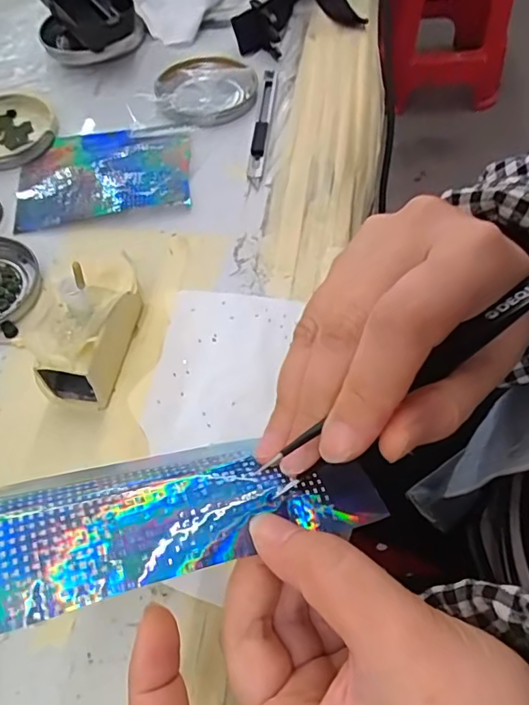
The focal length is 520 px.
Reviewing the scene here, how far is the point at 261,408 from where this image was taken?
10.83 inches

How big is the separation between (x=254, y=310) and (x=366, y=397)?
18.3 cm

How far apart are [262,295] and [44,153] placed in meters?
0.219

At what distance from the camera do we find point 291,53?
500 millimetres

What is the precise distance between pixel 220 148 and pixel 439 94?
1.548m

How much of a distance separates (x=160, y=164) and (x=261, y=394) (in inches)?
8.18

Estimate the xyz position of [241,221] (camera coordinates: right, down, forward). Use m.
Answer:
(-0.017, -0.077, 0.373)

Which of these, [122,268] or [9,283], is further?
[9,283]

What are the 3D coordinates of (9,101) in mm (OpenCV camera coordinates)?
(-206, -186, 467)

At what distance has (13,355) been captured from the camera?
30.8 cm

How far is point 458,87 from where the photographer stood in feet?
5.864

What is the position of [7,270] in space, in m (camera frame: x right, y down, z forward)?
(-0.167, -0.044, 0.351)

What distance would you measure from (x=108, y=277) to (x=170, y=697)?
0.726 feet

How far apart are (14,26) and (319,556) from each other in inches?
23.66

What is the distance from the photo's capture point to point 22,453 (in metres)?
0.268

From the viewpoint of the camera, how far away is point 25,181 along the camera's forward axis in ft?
1.393

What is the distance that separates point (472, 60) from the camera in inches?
70.37

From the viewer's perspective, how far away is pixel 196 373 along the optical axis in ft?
0.964

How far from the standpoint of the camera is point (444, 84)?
5.778 feet
